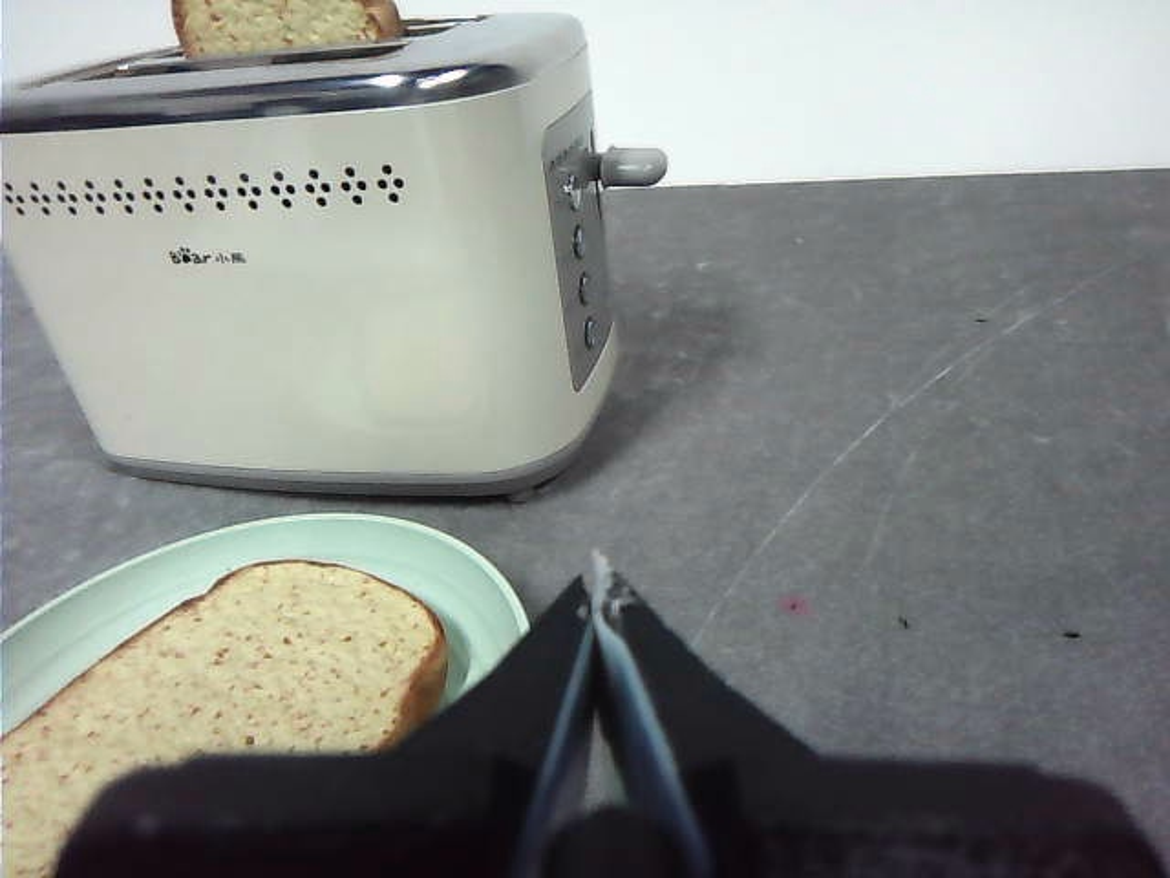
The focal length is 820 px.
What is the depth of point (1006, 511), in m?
0.330
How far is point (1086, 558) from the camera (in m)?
0.304
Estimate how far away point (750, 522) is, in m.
0.341
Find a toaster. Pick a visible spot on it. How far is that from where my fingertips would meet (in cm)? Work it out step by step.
Where the fingertips would meet: pixel (598, 595), depth: about 13.4 cm
Toaster: pixel (311, 293), depth: about 31.3 cm
Ahead = object depth - fingertip depth = 31.3 - 13.4 = 17.9 cm
Right of the fingertips: about -10.9 cm
Down from the fingertips: about -8.0 cm
Total distance = sqrt(ahead^2 + right^2 + down^2) = sqrt(17.9^2 + (-10.9)^2 + (-8.0)^2) = 22.4 cm
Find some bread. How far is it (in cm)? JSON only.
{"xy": [218, 670], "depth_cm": 27.1}
